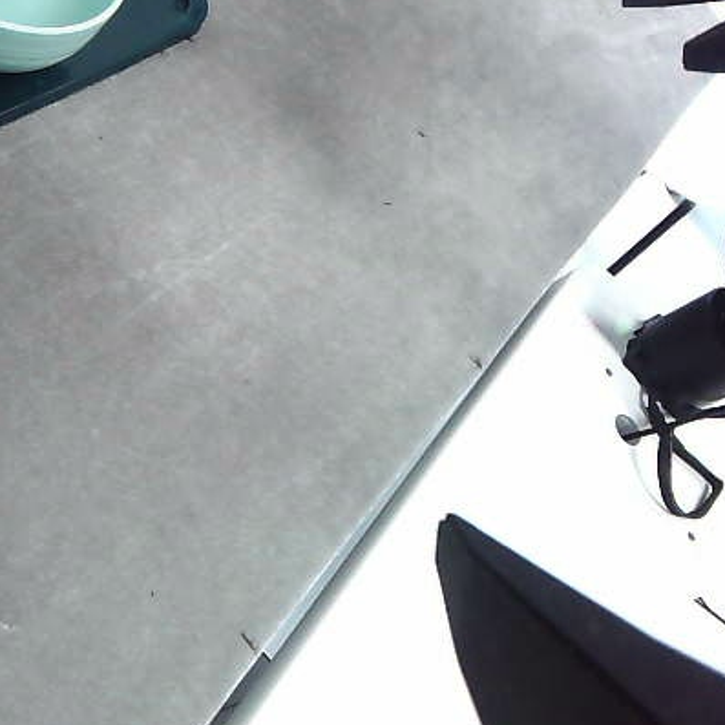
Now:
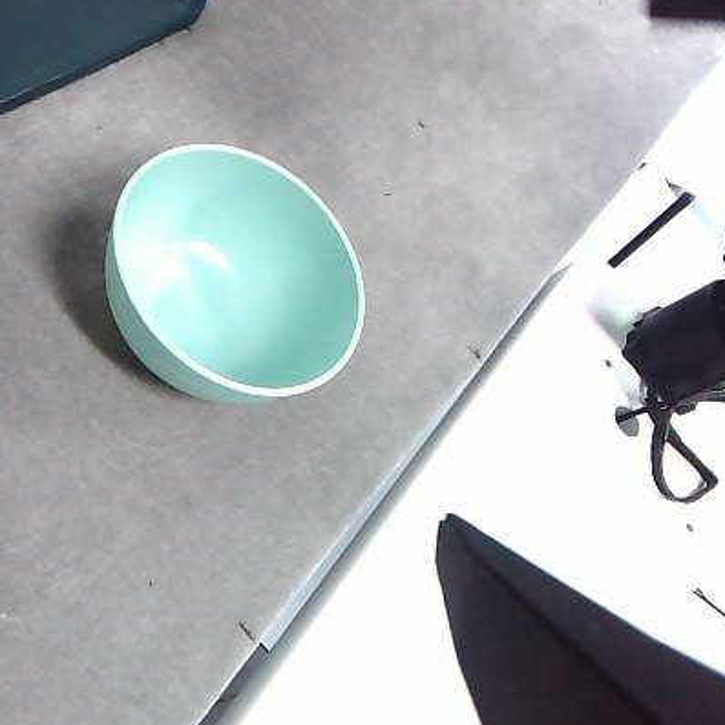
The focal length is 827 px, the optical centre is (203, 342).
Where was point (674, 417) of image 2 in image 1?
[678, 427]
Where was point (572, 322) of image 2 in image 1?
[573, 331]
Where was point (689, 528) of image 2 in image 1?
[691, 536]
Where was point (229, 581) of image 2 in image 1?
[230, 591]
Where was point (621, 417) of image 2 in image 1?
[623, 426]
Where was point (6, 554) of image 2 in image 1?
[7, 564]
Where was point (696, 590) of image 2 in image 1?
[698, 599]
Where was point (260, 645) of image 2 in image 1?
[262, 655]
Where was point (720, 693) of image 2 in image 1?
on the gripper
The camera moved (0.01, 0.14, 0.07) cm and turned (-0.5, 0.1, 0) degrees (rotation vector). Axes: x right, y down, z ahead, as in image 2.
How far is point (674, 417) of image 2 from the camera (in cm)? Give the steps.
Same point in image 1: (678, 427)
Lens distortion: small
Without the rotation = (678, 427) rotated by (0.5, -0.1, 0) degrees = (676, 420)
Shift in y = 420 - 417 = 3 px, too small to triangulate
Depth ≈ 52.2 cm
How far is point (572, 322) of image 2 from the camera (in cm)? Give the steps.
Same point in image 1: (573, 331)
Lens distortion: small
Without the rotation = (573, 331) rotated by (0.5, -0.1, 0) degrees = (571, 324)
Shift in y = 324 - 322 = 2 px, too small to triangulate
Depth ≈ 51.9 cm
